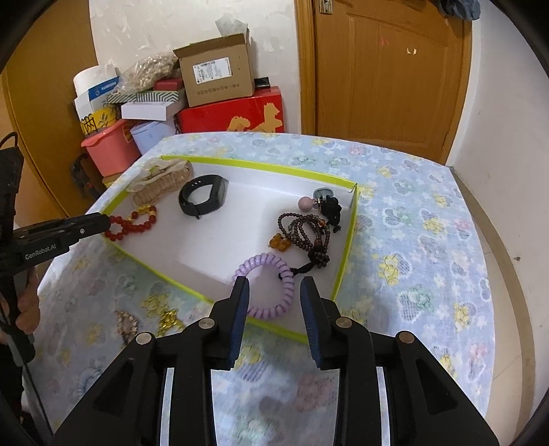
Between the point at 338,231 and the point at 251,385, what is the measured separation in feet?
0.489

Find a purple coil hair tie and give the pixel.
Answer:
(271,284)

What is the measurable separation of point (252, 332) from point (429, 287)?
6.25 inches

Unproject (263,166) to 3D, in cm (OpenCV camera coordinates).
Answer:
(-1.2, -7.1, 22.8)

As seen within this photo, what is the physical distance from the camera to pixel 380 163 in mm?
270

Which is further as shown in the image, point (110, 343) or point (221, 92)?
point (221, 92)

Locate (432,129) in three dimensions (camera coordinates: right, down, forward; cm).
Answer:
(84.4, -53.4, 79.0)

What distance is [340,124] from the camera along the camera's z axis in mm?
837

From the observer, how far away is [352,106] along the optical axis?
2.504ft

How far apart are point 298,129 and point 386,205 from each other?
0.815 metres

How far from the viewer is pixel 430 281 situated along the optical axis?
0.151 meters

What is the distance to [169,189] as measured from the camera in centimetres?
25.4

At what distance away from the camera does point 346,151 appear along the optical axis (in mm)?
294

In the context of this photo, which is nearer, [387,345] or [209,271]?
[387,345]

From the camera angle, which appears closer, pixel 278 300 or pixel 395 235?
pixel 278 300

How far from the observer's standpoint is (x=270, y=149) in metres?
0.309

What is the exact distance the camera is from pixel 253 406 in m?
0.106

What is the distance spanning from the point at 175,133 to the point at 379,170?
28.87 inches

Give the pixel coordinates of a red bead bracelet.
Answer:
(131, 222)

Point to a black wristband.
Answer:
[203, 195]
